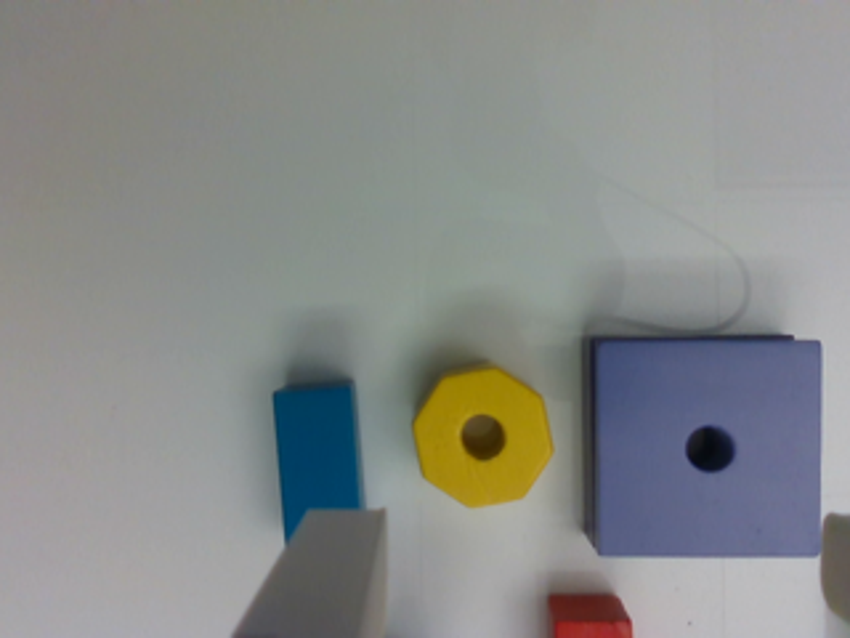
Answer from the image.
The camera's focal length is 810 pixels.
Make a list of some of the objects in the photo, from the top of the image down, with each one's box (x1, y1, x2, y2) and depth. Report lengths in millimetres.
- purple square block: [590, 338, 821, 556]; 312 mm
- yellow octagonal block: [414, 367, 552, 508]; 318 mm
- blue rectangular block: [274, 383, 364, 540]; 300 mm

